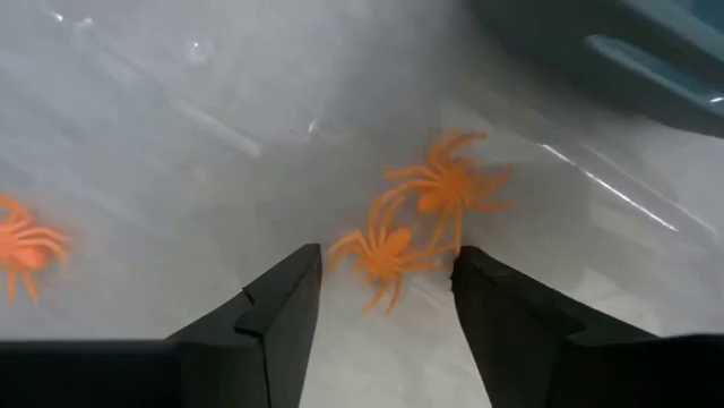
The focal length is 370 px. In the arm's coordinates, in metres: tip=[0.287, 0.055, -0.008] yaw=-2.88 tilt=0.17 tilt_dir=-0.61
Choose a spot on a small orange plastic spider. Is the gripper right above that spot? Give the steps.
Small orange plastic spider: at (388, 260)
Where the gripper would land: (395, 264)
Error right in the image ≈ -0.003 m
Error up in the image ≈ 0.002 m
Image right, in the arm's axes = (cos(yaw), sin(yaw)) = (cos(-2.88), sin(-2.88)) = (-0.966, -0.259)
Image up, in the arm's axes = (-sin(yaw), cos(yaw)) = (0.259, -0.966)
Move = error right · image right + error up · image up = -0.003 · (-0.966, -0.259) + 0.002 · (0.259, -0.966) = (0.003, -0.001) m
Goal = tip + move = (0.287, 0.055) + (0.003, -0.001) = (0.290, 0.054) m
Length of the move = √(0.003² + (-0.001)²) = 0.003 m
Lined up (within 0.02 m)? 0.003 < 0.02, so yes
